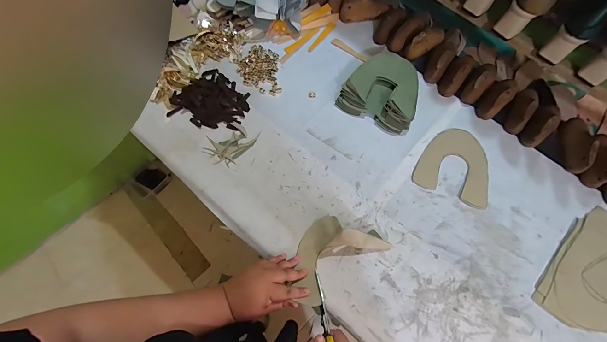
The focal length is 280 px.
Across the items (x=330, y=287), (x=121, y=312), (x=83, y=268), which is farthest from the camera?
(x=83, y=268)

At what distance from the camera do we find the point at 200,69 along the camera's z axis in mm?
687

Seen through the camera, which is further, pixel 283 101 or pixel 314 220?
pixel 283 101

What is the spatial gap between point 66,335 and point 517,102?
883mm

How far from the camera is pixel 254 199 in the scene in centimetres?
56.8

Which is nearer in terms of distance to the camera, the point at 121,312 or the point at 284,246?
the point at 121,312

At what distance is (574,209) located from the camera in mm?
578

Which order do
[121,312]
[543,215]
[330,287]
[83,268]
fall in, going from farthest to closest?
1. [83,268]
2. [543,215]
3. [330,287]
4. [121,312]

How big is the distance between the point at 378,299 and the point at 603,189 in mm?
539

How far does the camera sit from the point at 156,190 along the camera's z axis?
1349mm

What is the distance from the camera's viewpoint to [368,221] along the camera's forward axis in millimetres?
560

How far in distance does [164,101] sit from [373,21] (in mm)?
580

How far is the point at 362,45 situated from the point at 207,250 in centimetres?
105.1

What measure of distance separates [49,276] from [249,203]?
49.48 inches

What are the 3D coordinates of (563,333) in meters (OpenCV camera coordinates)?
(0.461, 0.287, 0.494)

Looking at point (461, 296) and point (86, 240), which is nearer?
point (461, 296)

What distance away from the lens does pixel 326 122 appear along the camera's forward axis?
641 mm

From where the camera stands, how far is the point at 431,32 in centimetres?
71.2

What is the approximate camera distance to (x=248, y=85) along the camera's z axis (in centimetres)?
67.4

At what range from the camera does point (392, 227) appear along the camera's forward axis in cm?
55.7

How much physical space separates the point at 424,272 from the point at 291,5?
668 millimetres

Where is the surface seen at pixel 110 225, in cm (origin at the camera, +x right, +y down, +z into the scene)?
(-90.8, 25.5, 131.1)

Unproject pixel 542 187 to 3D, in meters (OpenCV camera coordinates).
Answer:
(0.512, 0.036, 0.596)
